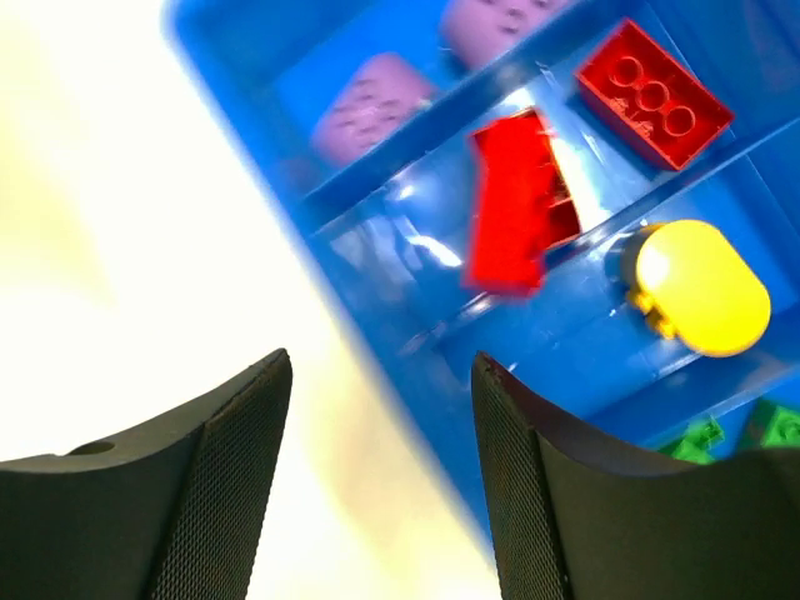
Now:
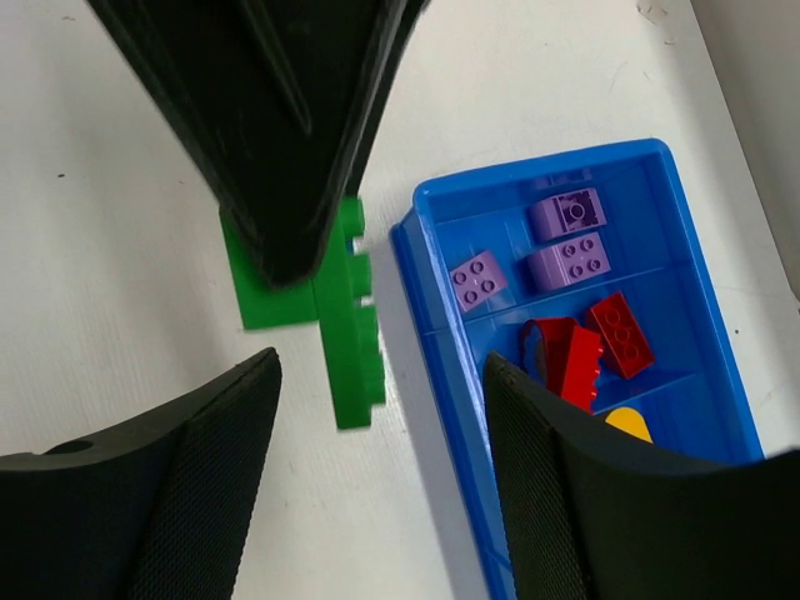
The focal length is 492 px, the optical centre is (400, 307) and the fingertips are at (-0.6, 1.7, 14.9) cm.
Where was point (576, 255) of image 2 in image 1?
out of view
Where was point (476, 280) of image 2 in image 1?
[370, 108]
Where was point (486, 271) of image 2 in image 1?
[386, 85]
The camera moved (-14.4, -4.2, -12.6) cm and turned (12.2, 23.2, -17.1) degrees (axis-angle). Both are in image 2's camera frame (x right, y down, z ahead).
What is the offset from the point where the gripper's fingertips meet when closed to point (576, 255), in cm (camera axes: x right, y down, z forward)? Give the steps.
Same point in image 1: out of view, so can't triangulate
Depth by eye ≈ 36.6 cm
Right of the camera = (x − centre x) × depth / focal length = (576 − 400) × 36.6 / 492 = 13.1 cm
Down from the camera = (y − centre y) × depth / focal length = (255 − 307) × 36.6 / 492 = -3.9 cm
Offset = (right, down, depth) − fingertips = (13.1, -3.9, 36.6) − (-0.6, 1.7, 14.9) = (13.7, -5.6, 21.7) cm
Would the fingertips close on that exact spot? no
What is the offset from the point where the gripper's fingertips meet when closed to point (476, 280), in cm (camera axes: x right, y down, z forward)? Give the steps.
Same point in image 1: (370, 108)
Lens distortion: small
Corrected for the turn = (370, 108) rotated by (-12.2, -23.2, 17.1) degrees = (214, 180)
Parallax in x = 214 − 476 = -262 px
Pixels from centre = 214 − 400 = -186 px
Depth = (focal length × move right − pixels from centre × move ahead) / parallax = (492 × (-14.4) − (-186) × (-12.6)) / (-262) = (-7084.8 − 2343.6) / (-262) = -9428.4 / (-262) = 36.0 cm
Right of the camera = (x − centre x) × depth / focal length = (476 − 400) × 36.0 / 492 = 5.6 cm
Down from the camera = (y − centre y) × depth / focal length = (280 − 307) × 36.0 / 492 = -2.0 cm
Offset = (right, down, depth) − fingertips = (5.6, -2.0, 36.0) − (-0.6, 1.7, 14.9) = (6.2, -3.7, 21.1) cm
Would the fingertips close on that exact spot? no
